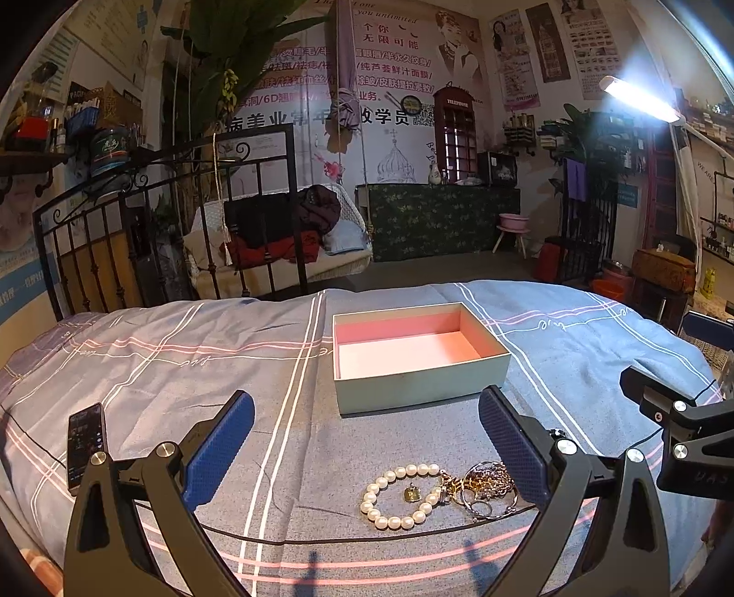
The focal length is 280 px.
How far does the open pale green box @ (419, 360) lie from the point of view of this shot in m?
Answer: Around 0.38 metres.
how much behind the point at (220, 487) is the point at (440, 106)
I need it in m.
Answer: Around 2.36 metres.
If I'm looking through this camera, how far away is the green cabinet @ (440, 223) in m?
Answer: Around 2.68 metres.
